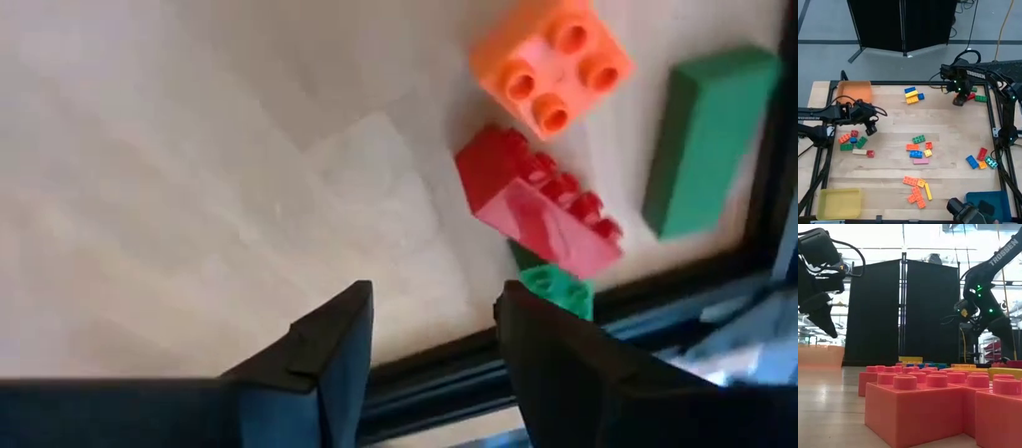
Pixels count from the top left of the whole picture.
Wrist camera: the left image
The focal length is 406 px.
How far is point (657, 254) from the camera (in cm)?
20.1
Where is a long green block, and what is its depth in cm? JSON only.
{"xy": [708, 137], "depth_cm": 13.7}
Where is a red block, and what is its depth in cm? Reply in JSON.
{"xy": [536, 205], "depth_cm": 13.2}
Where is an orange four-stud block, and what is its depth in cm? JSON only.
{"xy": [551, 65], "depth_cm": 10.9}
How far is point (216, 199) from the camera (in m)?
0.155
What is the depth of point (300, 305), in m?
0.207
